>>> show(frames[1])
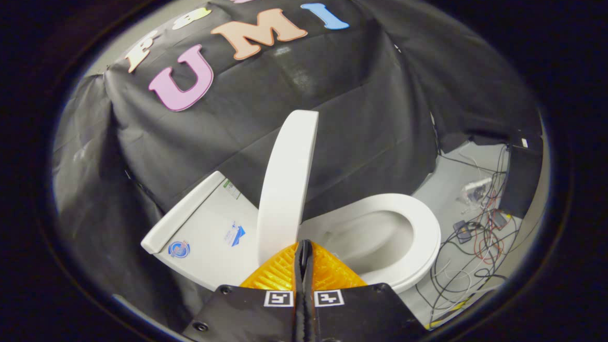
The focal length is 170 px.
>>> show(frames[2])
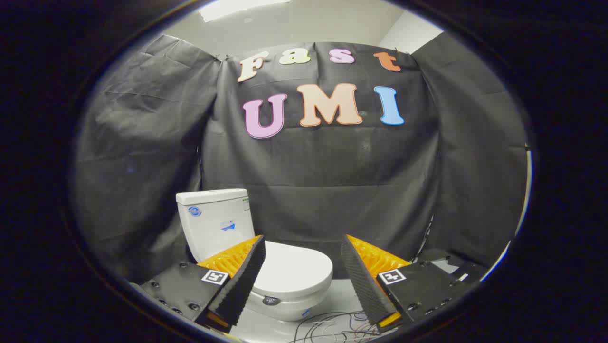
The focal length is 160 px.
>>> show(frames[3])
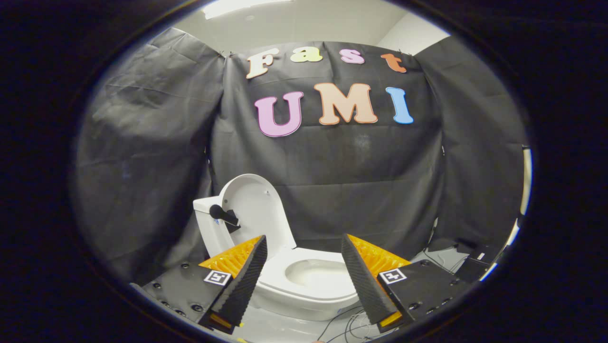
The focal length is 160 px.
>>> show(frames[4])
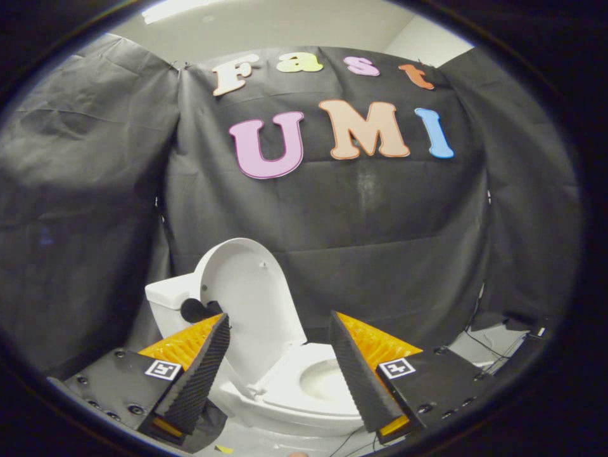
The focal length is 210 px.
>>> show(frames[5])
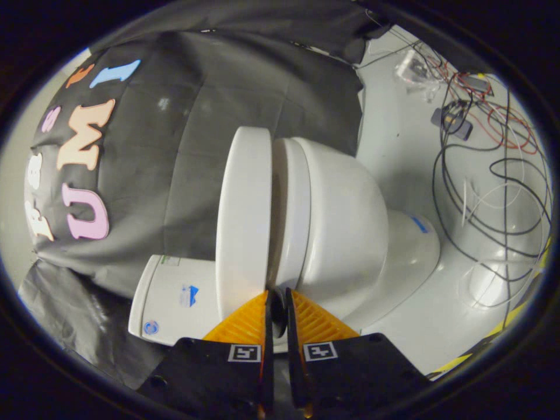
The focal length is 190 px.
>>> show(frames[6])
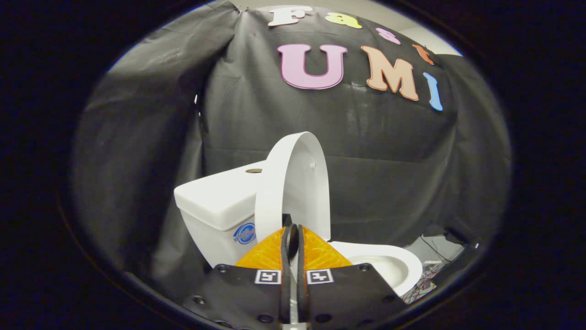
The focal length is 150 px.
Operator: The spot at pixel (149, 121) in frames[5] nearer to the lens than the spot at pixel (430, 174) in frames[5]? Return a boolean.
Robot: False
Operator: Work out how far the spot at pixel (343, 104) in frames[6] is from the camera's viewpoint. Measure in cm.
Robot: Around 53.9 centimetres.
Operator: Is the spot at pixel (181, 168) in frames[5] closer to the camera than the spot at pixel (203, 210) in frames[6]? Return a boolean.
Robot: False
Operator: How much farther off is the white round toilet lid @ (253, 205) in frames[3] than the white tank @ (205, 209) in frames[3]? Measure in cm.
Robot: Around 17.2 centimetres.
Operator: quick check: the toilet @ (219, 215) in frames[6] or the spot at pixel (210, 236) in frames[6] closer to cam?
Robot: The toilet @ (219, 215) in frames[6].
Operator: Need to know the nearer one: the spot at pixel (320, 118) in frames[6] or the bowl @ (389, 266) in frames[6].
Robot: The bowl @ (389, 266) in frames[6].
